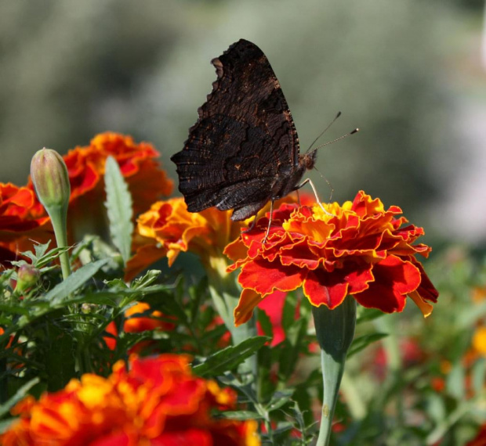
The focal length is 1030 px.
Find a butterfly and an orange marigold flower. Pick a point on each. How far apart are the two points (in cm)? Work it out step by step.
Butterfly: at (241, 141), depth ≈ 22.8 cm
Orange marigold flower: at (335, 257), depth ≈ 18.3 cm
Offset in the image plane ≈ 2.9 cm
Depth offset = 22.8 - 18.3 = 4.5 cm
Distance = √(offset in the image plane² + depth offset²) = √(2.9² + 4.5²) = 5.4 cm
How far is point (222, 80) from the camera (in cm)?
22.1
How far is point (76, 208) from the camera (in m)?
0.23
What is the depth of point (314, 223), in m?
0.19
